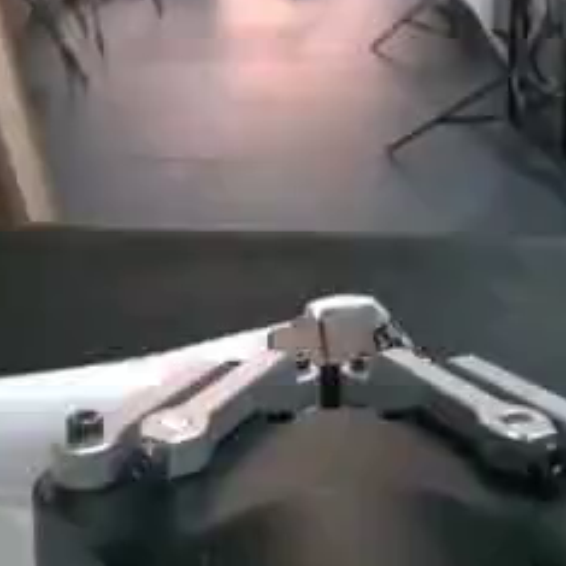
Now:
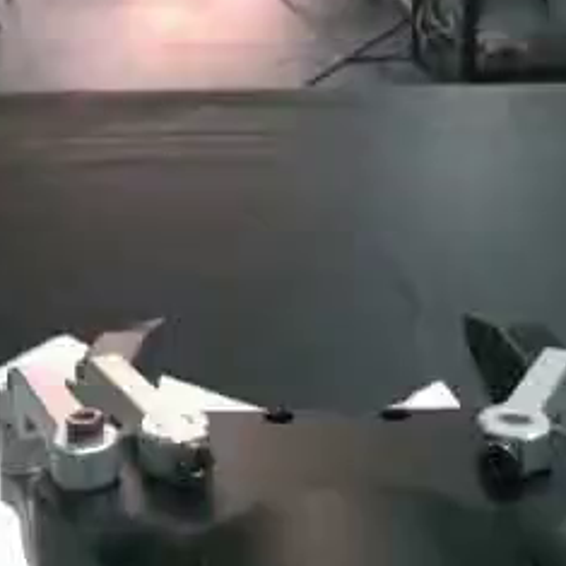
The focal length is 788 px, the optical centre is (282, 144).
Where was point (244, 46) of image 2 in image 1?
[330, 103]
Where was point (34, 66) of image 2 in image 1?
[116, 124]
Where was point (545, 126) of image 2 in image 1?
out of view
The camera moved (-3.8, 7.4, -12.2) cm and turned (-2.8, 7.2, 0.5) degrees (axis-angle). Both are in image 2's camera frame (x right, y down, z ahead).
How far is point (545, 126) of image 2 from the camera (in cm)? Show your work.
In image 1: out of view, so can't triangulate
Depth ≈ 52.4 cm
